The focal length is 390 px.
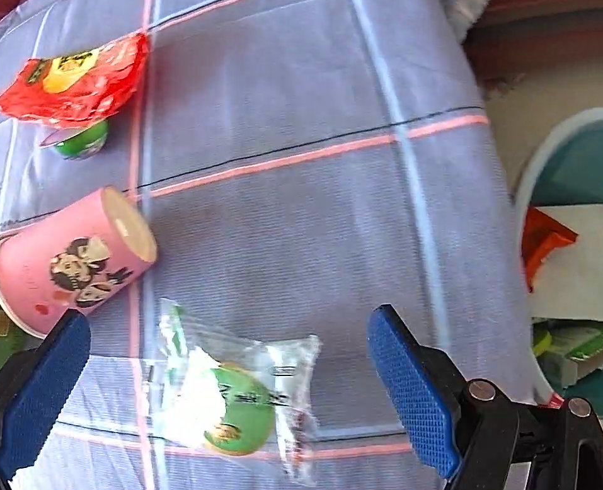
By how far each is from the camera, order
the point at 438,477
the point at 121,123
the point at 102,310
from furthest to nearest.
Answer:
the point at 121,123 > the point at 102,310 > the point at 438,477

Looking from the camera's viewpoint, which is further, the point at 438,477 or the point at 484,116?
the point at 484,116

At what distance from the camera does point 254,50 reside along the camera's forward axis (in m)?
0.24

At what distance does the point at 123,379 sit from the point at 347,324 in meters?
0.14

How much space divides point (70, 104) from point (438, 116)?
273 millimetres

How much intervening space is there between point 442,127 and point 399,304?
0.10 m

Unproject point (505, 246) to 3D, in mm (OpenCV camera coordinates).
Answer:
(105, 3, 178)

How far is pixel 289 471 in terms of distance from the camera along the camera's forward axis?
0.18m

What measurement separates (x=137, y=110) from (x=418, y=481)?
29.7 centimetres

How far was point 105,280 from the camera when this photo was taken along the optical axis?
7.37 inches

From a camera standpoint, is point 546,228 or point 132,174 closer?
point 132,174

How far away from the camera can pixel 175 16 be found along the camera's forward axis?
0.27 meters

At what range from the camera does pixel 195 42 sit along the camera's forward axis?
25.1 centimetres

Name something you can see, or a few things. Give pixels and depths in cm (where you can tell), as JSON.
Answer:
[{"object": "clear packet", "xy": [235, 389]}, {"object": "white sheet", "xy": [588, 262]}, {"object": "orange packet", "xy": [544, 244], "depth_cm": 33.4}]

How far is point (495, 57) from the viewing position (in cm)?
48.8

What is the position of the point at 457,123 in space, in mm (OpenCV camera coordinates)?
(88, -64, 194)

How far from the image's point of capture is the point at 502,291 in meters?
0.17

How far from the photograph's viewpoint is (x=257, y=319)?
202 millimetres
